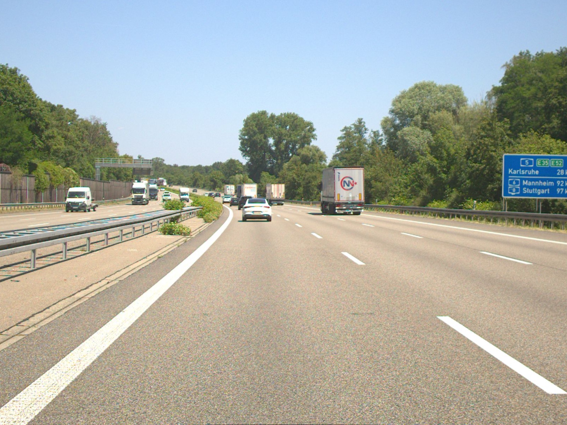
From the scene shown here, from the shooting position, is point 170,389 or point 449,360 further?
point 449,360

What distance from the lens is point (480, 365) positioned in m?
11.0

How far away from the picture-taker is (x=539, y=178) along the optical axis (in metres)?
70.2

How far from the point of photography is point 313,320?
14876 millimetres

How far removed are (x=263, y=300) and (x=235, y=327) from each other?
144 inches

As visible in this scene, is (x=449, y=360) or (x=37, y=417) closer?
(x=37, y=417)

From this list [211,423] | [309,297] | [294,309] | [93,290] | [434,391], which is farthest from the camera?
[93,290]

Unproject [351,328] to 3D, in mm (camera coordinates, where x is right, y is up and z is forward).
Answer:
(789, -1336, 14068)

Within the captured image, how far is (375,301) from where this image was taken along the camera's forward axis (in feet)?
57.7

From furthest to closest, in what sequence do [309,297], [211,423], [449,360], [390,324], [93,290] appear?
1. [93,290]
2. [309,297]
3. [390,324]
4. [449,360]
5. [211,423]

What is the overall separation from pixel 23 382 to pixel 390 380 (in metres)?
2.99

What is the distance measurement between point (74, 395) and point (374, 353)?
3598mm

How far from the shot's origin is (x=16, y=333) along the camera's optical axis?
13.7 meters

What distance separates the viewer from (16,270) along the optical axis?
928 inches

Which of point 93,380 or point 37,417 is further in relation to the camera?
point 93,380

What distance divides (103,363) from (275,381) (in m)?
1.92

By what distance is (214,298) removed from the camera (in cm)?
1805

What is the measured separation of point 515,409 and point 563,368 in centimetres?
211

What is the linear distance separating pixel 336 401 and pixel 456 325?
18.2 ft

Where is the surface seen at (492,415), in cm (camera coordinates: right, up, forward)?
(147, -142, 856)

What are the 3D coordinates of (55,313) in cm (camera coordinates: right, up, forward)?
(-298, -131, 1588)

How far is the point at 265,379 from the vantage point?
10.1 m

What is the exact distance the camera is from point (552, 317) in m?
15.2
